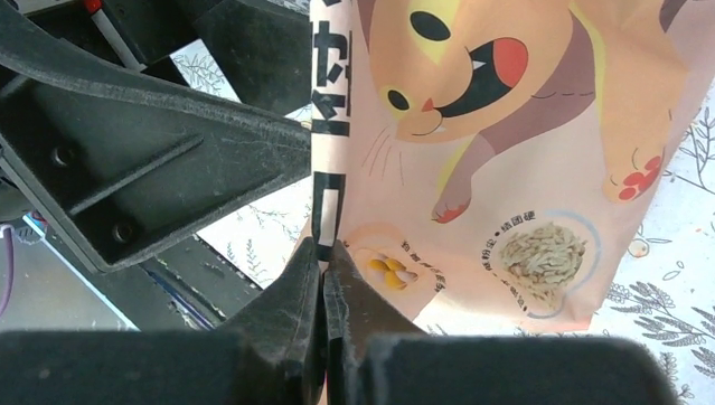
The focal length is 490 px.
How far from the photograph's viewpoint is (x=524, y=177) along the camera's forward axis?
0.858 feet

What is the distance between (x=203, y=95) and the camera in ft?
0.423

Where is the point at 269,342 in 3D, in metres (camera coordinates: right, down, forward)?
(-0.013, 0.021, 0.071)

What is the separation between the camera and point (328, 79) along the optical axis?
4.46 inches

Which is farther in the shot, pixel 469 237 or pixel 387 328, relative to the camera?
pixel 469 237

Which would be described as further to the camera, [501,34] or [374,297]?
[501,34]

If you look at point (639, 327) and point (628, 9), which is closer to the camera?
point (628, 9)

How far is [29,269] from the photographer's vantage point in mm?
475

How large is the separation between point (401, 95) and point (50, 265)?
15.77 inches

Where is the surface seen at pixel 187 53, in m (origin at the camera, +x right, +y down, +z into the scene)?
(-0.121, -0.106, 0.331)

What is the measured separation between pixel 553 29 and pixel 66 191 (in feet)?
0.716

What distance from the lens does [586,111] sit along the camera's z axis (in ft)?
0.790

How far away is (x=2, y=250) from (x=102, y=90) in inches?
19.09

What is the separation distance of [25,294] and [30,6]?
442mm

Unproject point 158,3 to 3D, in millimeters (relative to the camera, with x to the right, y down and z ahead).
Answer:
(-87, -87, 202)

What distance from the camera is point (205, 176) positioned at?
0.455 feet

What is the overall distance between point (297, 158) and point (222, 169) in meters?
0.024

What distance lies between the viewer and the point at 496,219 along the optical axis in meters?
0.273

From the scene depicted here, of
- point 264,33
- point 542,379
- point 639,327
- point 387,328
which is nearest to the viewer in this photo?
point 542,379

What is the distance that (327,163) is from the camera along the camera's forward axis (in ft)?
0.382

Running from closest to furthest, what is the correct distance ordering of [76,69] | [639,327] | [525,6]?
[76,69]
[525,6]
[639,327]

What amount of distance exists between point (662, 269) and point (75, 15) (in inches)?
11.20

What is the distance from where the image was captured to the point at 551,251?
0.869ft
